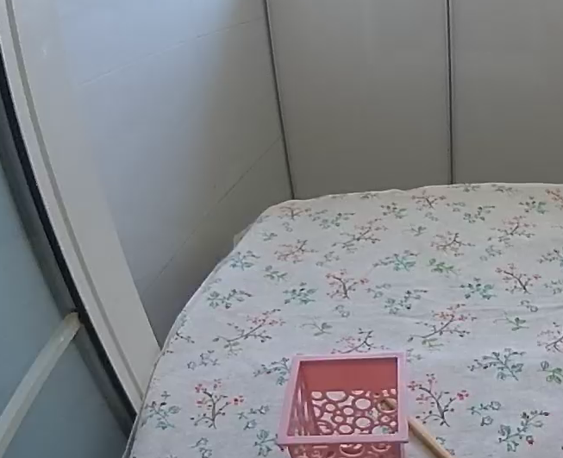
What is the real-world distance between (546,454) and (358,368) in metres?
0.170

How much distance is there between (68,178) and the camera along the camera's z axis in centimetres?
41.5

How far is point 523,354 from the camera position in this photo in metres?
0.453

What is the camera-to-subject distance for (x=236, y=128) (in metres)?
1.072

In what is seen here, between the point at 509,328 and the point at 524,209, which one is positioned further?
the point at 524,209

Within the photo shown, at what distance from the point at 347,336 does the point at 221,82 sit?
0.643 m

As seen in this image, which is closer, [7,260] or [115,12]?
[7,260]

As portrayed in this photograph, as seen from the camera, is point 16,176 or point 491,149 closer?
point 16,176

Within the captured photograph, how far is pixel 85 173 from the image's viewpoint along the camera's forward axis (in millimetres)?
438

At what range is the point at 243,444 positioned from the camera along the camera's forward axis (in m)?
0.422

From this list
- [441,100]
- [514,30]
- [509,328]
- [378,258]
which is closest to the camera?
[509,328]

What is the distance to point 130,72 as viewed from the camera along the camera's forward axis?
71.7cm

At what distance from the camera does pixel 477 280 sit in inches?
22.75

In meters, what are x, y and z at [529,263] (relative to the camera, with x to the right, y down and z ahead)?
(0.295, 0.034, 0.588)

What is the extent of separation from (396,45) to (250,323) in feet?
2.687

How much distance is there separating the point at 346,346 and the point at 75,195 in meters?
0.297

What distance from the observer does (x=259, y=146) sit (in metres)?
1.189

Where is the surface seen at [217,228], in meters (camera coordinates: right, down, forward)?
(-0.118, -0.004, 0.981)

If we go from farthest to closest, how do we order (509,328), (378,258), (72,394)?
1. (378,258)
2. (509,328)
3. (72,394)

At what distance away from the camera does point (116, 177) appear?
0.695 metres

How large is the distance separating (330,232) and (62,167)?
1.350 feet

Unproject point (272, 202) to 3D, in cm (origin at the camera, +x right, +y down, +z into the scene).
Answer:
(-2.2, -6.4, 126.6)

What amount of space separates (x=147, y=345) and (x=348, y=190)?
90.3 centimetres
